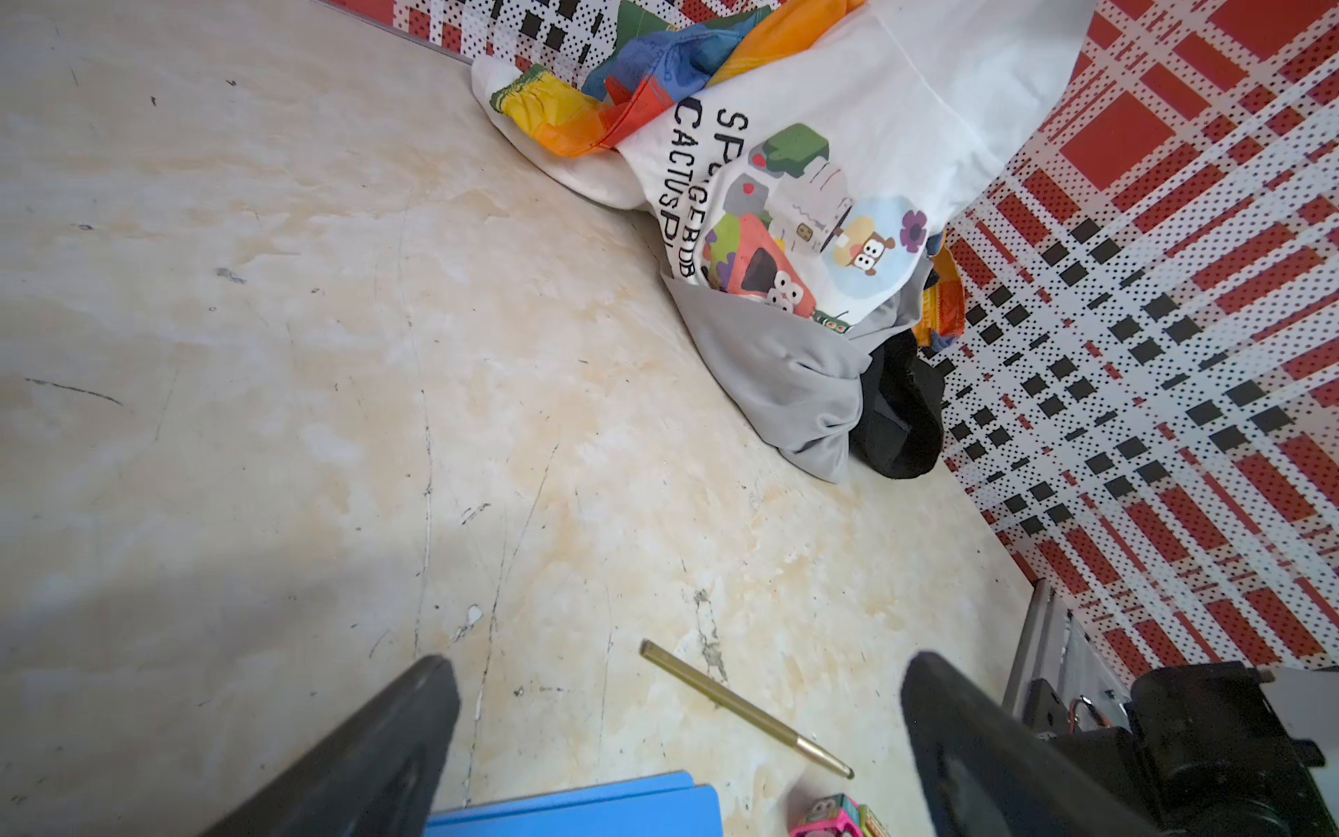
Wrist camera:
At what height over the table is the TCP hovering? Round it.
0.13 metres.

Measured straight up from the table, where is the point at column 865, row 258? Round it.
0.14 metres.

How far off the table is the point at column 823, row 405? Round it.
0.05 metres.

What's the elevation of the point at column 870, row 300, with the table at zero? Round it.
0.12 metres.

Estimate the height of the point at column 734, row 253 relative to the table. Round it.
0.07 metres.

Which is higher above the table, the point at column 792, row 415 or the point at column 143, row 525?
The point at column 792, row 415.

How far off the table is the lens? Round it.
0.22 metres.

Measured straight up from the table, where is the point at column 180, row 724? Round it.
0.00 metres.

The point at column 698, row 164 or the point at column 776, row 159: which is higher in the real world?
The point at column 776, row 159.

